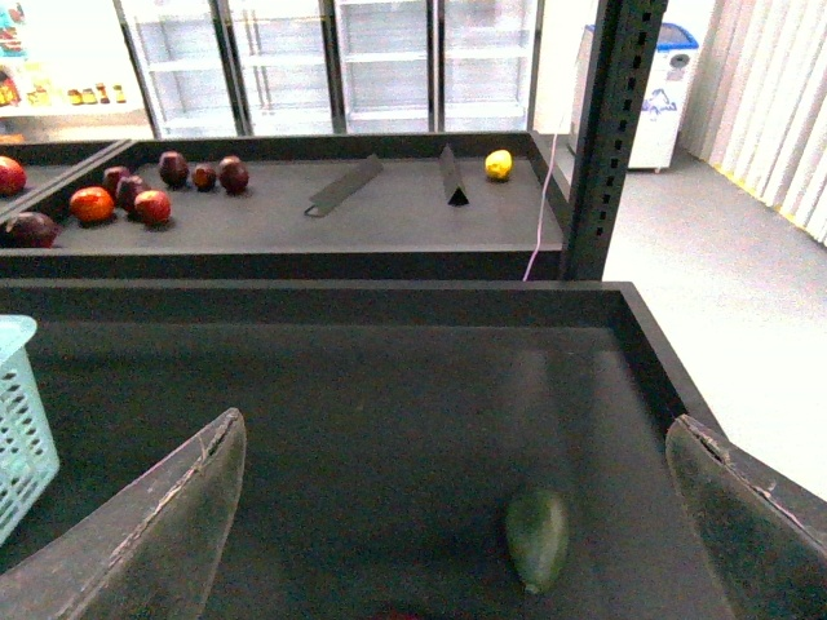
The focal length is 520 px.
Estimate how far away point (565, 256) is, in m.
0.79
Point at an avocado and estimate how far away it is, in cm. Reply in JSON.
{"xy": [538, 537], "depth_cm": 46.3}
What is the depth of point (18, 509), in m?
0.51
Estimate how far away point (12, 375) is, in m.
0.49
